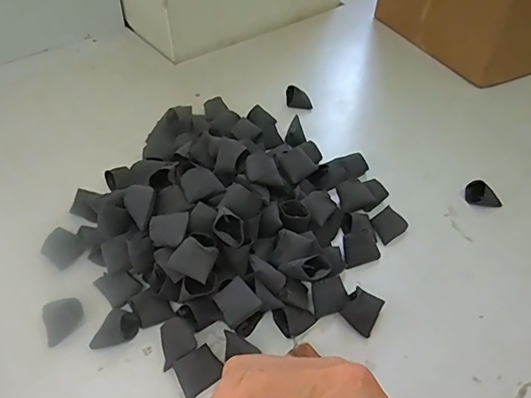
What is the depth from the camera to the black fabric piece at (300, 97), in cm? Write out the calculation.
Opposite edges: (286, 104), (312, 104)
Physical span parallel to the image plane: about 4.0 cm
Apparent span = 312 - 286 = 26 px
Focal length: about 460 px
Depth = focal length * physical span / apparent span = 460 * 4.0 / 26 = 70.8 cm
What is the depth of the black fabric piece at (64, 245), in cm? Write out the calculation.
Opposite edges: (51, 262), (78, 235)
Physical span parallel to the image plane: about 4.1 cm
Apparent span = sqrt((78 - 51)^2 + (262 - 235)^2) = 38 px
Depth = focal length * physical span / apparent span = 460 * 4.1 / 38 = 49.6 cm
